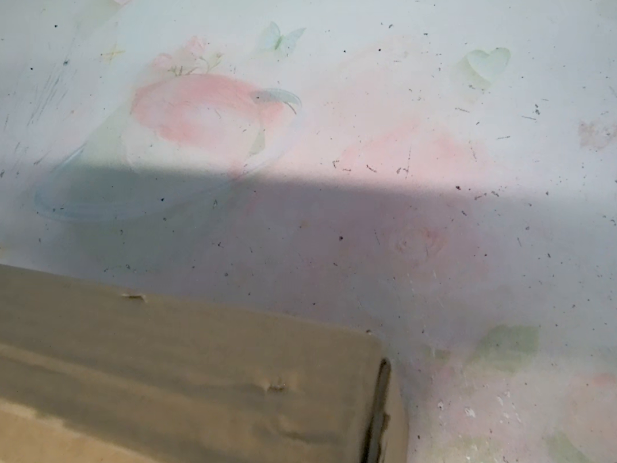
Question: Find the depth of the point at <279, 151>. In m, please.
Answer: 0.352

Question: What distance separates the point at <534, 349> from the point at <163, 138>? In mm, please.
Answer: 362

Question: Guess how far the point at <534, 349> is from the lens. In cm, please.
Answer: 23.1

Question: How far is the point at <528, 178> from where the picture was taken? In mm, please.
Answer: 276

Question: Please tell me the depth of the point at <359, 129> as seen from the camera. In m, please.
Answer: 0.337

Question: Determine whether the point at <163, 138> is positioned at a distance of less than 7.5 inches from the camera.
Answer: no

